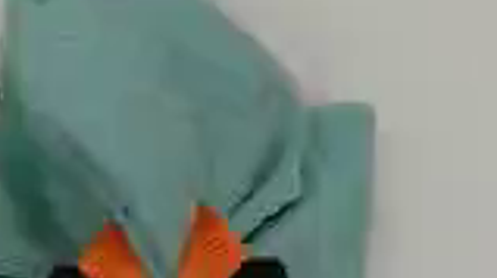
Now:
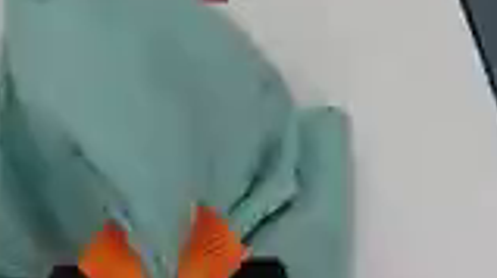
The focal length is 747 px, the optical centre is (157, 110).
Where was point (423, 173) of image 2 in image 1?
out of view
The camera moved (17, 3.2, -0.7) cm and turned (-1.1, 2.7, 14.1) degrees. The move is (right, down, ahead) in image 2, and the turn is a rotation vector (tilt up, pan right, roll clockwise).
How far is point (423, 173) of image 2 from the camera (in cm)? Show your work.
Match in image 1: out of view, so can't triangulate
Depth by eye ≈ 26.2 cm
